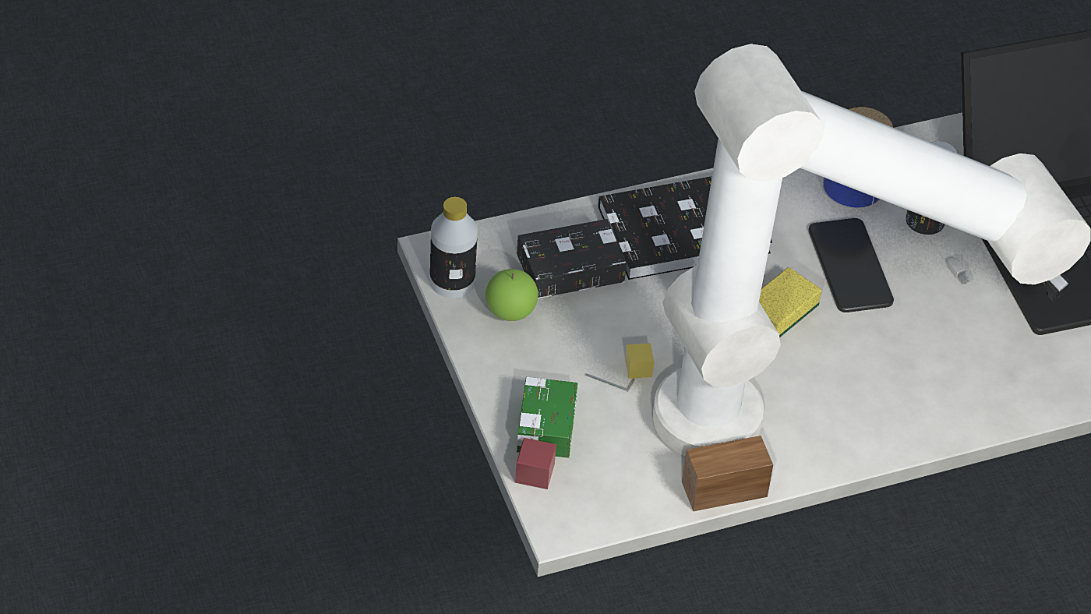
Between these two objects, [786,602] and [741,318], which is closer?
[741,318]

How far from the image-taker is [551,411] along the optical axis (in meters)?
3.358

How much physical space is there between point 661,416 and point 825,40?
1.966 metres

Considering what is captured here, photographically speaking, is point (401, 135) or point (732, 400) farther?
point (401, 135)

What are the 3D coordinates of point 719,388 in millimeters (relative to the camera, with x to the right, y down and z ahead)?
(213, 100, 3304)

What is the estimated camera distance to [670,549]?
14.288 feet

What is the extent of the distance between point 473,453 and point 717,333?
4.321 ft

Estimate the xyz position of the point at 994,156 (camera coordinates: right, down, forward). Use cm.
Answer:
(60.9, -20.4, 365.8)

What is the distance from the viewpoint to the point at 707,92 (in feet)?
9.870

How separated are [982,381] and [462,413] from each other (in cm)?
126.0

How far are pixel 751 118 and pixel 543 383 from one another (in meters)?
0.580

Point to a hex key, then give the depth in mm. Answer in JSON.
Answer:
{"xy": [612, 383], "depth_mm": 3442}

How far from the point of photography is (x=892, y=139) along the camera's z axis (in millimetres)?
3048

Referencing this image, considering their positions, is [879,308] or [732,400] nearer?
[732,400]

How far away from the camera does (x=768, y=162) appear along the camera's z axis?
2.991 meters

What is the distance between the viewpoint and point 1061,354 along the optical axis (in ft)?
11.540

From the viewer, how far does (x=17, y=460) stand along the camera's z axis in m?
4.410

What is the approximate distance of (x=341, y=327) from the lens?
182.52 inches
